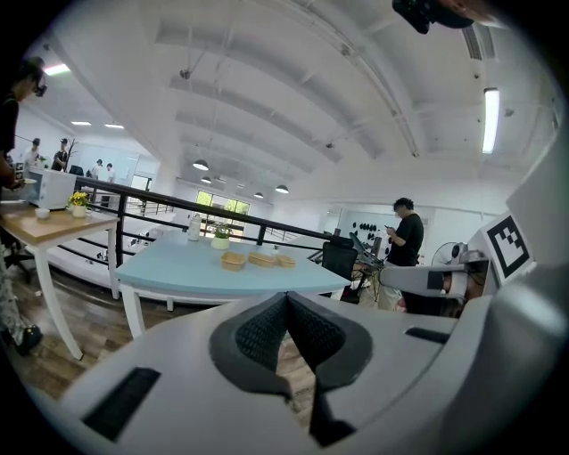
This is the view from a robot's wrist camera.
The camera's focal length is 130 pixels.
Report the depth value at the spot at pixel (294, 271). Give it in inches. 33.2 in
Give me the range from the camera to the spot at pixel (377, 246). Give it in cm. 298.2 cm
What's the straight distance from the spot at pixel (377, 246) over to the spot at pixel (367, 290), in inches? 44.7 in
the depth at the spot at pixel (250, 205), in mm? 6701 mm
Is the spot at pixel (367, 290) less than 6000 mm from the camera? yes
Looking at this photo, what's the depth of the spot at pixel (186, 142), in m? 3.865 m
